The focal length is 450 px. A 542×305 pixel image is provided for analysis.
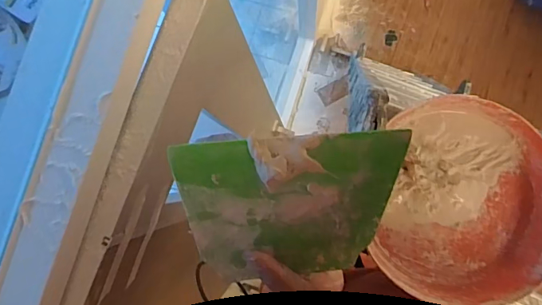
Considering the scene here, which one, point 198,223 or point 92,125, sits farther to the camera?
point 92,125

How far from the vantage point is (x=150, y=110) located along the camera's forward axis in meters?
0.48

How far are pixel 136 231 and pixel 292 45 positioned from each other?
7.218 feet

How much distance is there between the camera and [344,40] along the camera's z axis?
260.1 cm

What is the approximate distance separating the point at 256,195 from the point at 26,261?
26.1 centimetres

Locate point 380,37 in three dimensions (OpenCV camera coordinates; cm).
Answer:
(63.5, -66.7, 260.2)

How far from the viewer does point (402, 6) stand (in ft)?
8.49

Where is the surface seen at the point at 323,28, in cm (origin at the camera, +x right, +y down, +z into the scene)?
(30.3, -71.9, 260.4)

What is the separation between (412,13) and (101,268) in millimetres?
2490

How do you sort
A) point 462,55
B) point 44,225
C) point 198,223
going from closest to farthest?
point 198,223 < point 44,225 < point 462,55

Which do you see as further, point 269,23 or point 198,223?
point 269,23

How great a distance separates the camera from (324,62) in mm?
2605

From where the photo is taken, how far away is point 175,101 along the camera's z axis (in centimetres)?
50.1

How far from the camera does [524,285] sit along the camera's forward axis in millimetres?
446

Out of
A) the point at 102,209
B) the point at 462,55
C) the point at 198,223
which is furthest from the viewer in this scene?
the point at 462,55

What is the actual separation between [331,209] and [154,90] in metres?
0.24

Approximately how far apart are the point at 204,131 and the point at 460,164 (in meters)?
0.46

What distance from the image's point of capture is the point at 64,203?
43.1 centimetres

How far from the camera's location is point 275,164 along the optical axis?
12.18 inches

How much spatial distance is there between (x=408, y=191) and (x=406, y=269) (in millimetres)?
85

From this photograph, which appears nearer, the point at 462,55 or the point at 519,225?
the point at 519,225

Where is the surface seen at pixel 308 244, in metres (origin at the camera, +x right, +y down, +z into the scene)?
(0.030, 0.074, 0.361)

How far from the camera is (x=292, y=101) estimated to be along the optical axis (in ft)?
8.44
